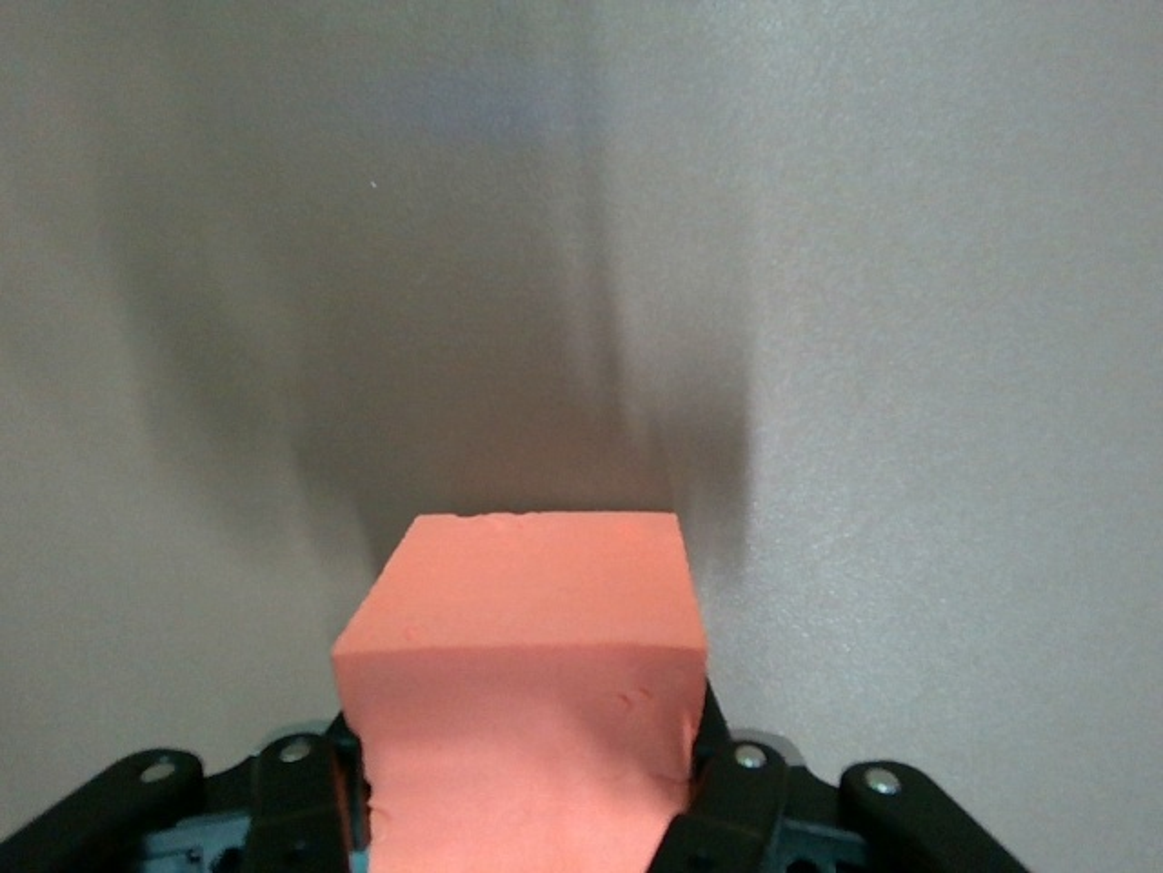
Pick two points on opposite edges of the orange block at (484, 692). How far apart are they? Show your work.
Physical size ≈ 5.7 cm
Opposite edges: (340, 692), (704, 692)
Size in pixels = 704 − 340 = 364 px
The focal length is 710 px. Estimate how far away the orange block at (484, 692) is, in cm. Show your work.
Depth = focal length × physical size / size in pixels = 710 × 5.7 / 364 = 11.1 cm
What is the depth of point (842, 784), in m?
0.10
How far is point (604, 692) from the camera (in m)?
0.11
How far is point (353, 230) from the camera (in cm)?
16.0
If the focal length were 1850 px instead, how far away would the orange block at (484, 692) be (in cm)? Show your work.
Depth = focal length × physical size / size in pixels = 1850 × 5.7 / 364 = 29.0 cm
